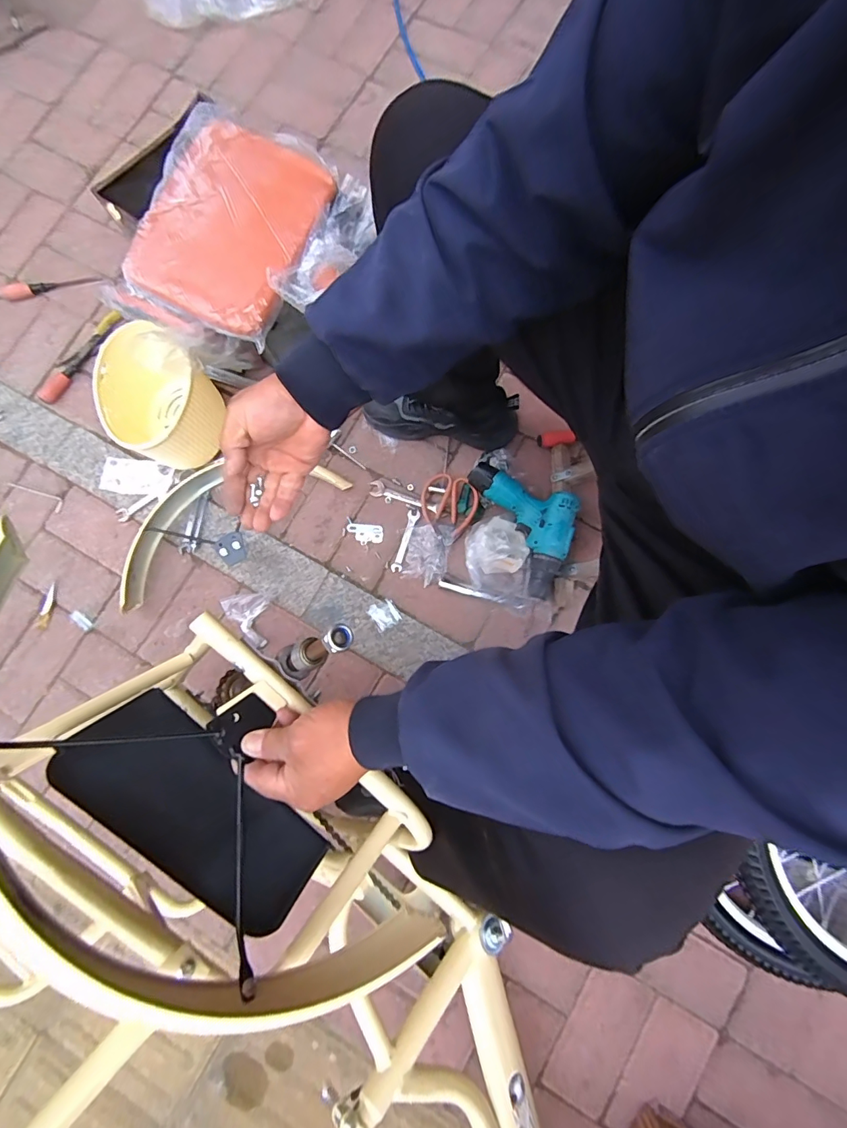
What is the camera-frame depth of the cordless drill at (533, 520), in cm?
79.7
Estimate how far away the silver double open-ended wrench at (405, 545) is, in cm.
83.6
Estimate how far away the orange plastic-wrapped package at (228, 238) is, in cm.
74.6
